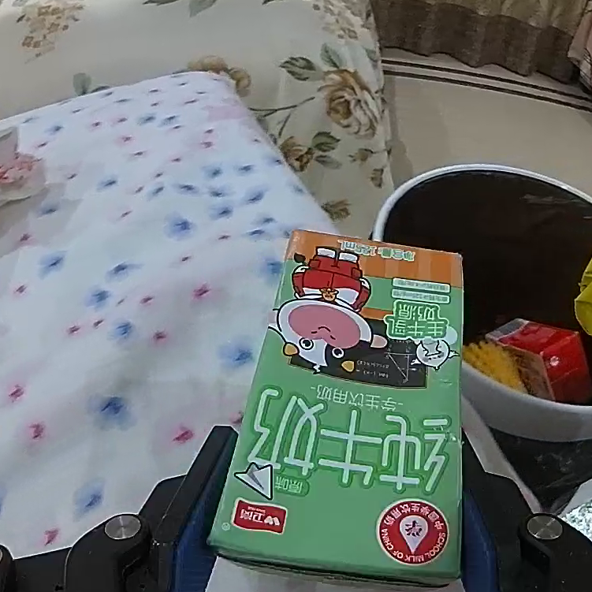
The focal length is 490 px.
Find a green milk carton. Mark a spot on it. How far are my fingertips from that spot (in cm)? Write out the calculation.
Where the fingertips would meet: at (331, 439), depth ≈ 13.1 cm
Green milk carton: at (344, 471), depth ≈ 9.2 cm
Ahead = object depth − fingertip depth = 9.2 − 13.1 = -3.9 cm
Right of the fingertips ≈ 0.3 cm
Down from the fingertips ≈ -0.4 cm
Distance = √(ahead² + right² + down²) = √((-3.9)² + 0.3² + (-0.4)²) = 3.9 cm
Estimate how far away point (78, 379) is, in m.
0.169
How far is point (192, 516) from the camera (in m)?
0.081
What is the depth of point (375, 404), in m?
0.102
